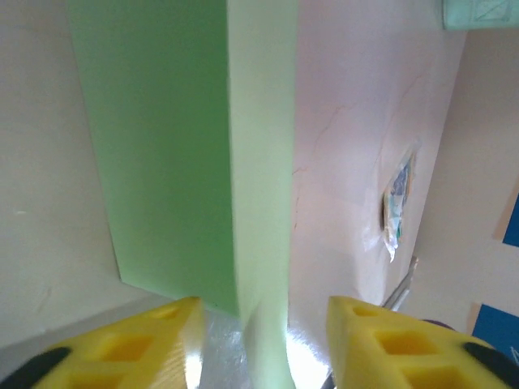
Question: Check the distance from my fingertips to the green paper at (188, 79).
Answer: 6.7 centimeters

